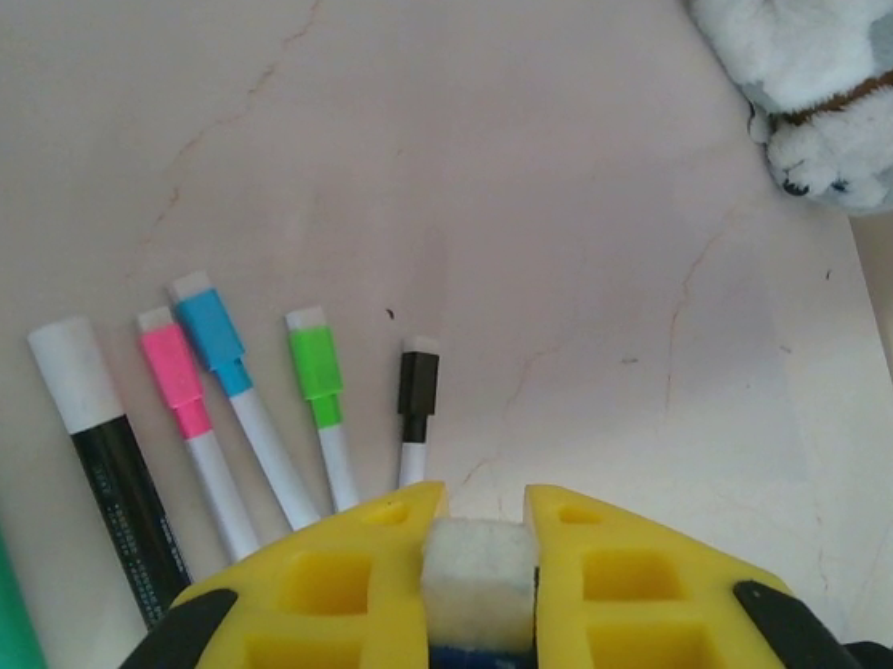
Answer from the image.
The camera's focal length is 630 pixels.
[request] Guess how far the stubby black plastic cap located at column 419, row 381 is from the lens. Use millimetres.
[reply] ~244 mm
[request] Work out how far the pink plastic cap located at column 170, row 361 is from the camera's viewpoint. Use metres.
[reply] ~0.190 m
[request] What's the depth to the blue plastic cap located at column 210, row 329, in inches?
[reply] ~7.9 in
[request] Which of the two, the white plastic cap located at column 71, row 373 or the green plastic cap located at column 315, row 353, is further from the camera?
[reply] the green plastic cap
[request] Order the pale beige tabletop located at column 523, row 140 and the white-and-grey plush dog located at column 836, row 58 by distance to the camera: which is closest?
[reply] the pale beige tabletop
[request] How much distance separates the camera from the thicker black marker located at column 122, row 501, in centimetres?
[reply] ~17.5 cm
